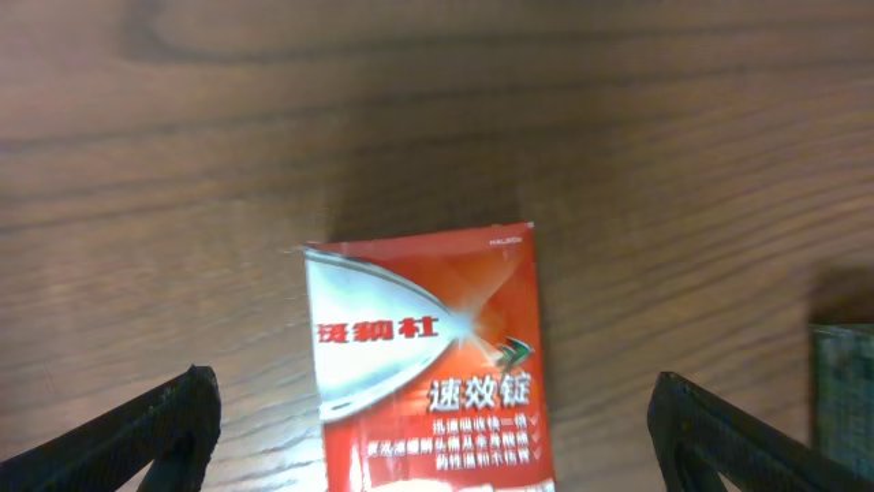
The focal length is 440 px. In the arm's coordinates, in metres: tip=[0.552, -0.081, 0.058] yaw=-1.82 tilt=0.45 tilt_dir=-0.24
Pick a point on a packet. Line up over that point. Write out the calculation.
Packet: pixel (424, 299)
Where the gripper would land: (433, 368)
Gap right in the picture ~ -0.003 m
Gap up in the picture ~ 0.020 m
Picture right, in the arm's axes = (cos(yaw), sin(yaw)) = (cos(-1.82), sin(-1.82)) = (-0.247, -0.969)
Picture up, in the arm's axes = (-sin(yaw), cos(yaw)) = (0.969, -0.247)
Move = gap right * picture right + gap up * picture up = -0.003 * (-0.247, -0.969) + 0.020 * (0.969, -0.247) = (0.020, -0.002) m
New position = tip + move = (0.552, -0.081) + (0.020, -0.002) = (0.572, -0.083) m
Length of the move = sqrt(0.020**2 + (-0.002)**2) = 0.02010 m
Lined up already (within 0.02 m)? 0.02010 >= 0.02, so no
